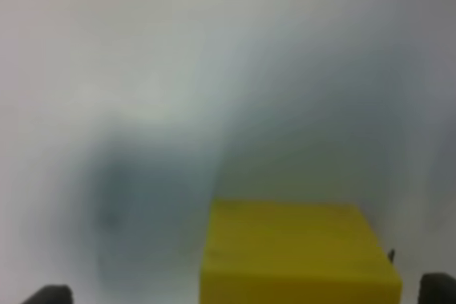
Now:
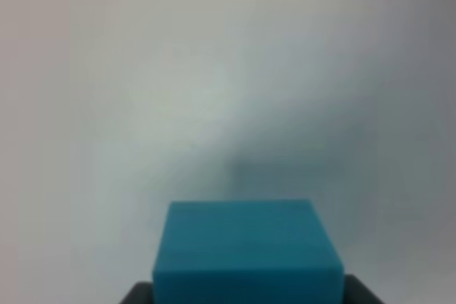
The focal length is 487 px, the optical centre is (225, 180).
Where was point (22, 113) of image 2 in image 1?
out of view
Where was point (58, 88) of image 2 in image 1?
out of view
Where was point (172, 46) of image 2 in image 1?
out of view
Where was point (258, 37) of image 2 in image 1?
out of view
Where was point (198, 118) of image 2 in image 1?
out of view
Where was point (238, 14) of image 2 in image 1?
out of view
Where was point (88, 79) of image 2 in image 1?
out of view
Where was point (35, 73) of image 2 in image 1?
out of view
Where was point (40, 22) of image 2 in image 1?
out of view
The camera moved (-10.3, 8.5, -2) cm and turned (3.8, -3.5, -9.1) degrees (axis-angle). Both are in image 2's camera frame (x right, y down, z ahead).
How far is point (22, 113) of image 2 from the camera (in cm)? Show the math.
Same point in image 1: out of view, so can't triangulate
Estimated depth ≈ 18.5 cm
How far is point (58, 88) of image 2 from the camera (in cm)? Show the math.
Same point in image 1: out of view, so can't triangulate
Estimated depth ≈ 18.1 cm
